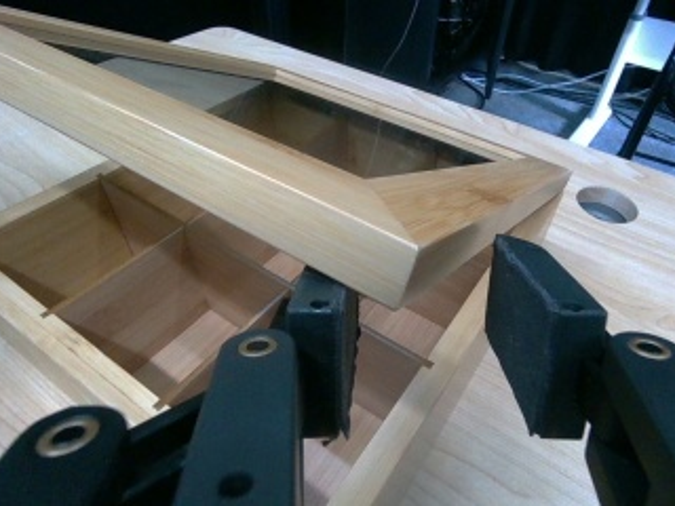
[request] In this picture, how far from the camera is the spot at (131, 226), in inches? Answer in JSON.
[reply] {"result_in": 11}
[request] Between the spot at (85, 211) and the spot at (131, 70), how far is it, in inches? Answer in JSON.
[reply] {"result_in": 3}
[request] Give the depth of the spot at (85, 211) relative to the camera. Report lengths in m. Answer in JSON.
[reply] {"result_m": 0.27}
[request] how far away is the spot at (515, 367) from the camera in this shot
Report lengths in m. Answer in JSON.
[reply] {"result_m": 0.08}
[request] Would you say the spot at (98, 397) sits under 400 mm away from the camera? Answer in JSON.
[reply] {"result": true}
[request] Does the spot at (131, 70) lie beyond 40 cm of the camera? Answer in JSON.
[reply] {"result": false}
